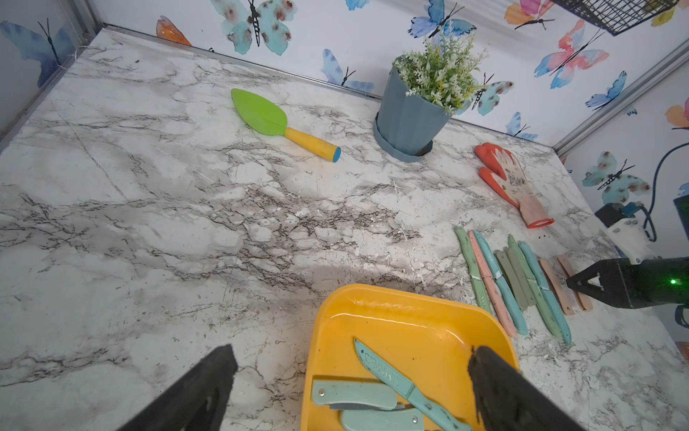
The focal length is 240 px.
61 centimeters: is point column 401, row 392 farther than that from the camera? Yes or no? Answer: No.
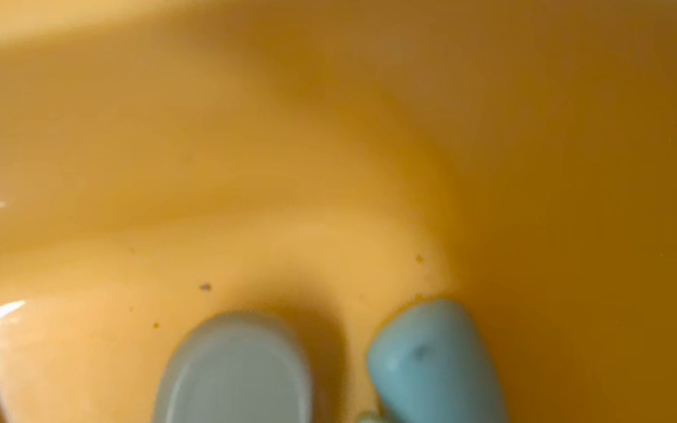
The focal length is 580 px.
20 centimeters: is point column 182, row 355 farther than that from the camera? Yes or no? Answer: No.
